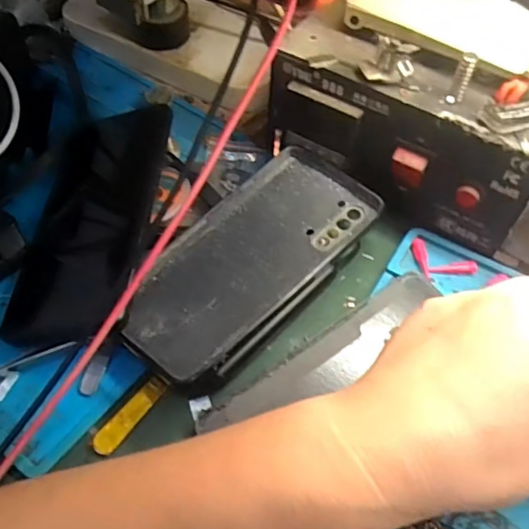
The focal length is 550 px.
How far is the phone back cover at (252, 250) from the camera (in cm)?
30.9
